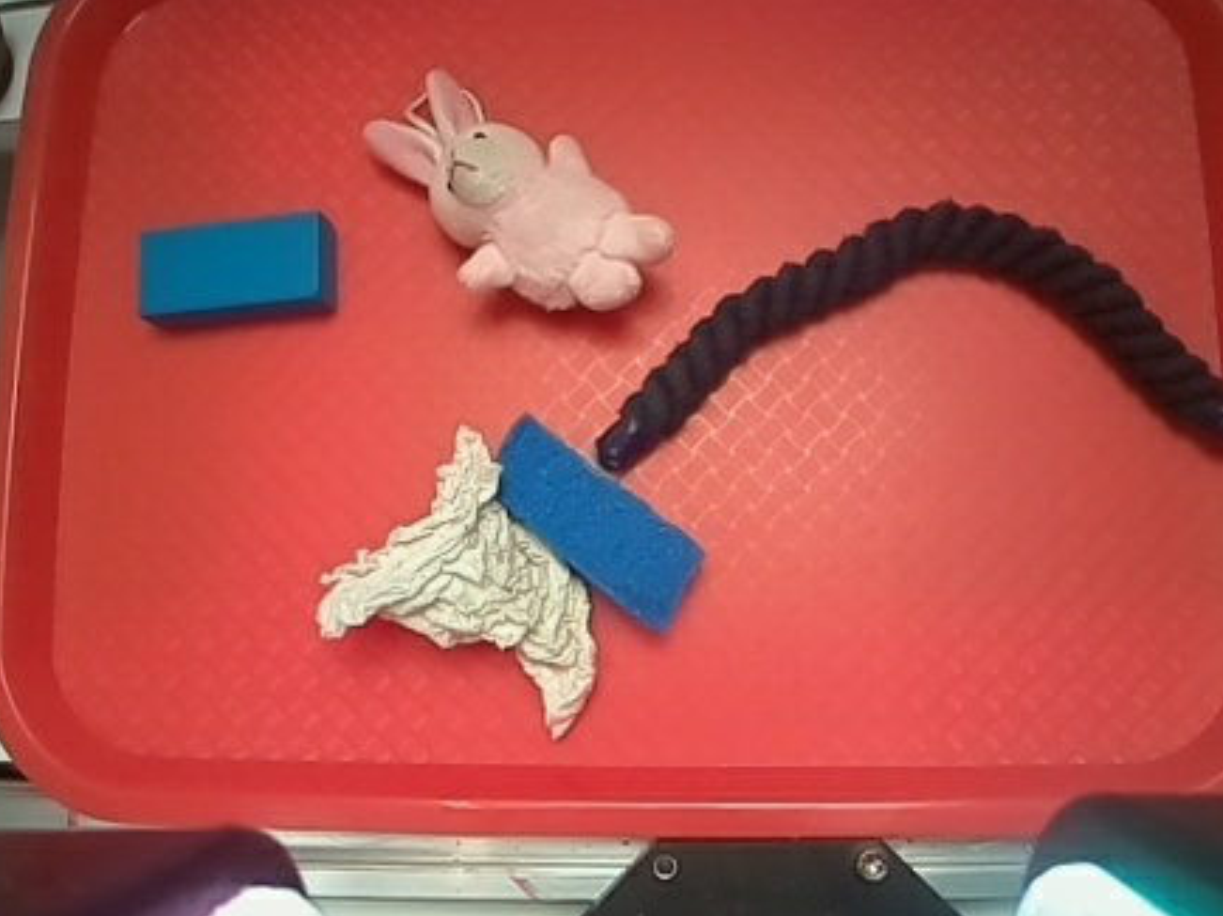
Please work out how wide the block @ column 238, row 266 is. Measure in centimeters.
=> 3.2 centimeters, roughly.
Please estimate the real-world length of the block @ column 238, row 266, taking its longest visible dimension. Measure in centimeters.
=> Around 6.6 centimeters long.
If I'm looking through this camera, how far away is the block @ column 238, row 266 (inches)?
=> Approximately 11.8 inches.
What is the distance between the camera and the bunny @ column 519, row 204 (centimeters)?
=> The bunny @ column 519, row 204 sits about 27.7 centimeters away.
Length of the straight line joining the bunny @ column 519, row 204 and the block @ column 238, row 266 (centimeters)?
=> Somewhere around 9.8 centimeters.
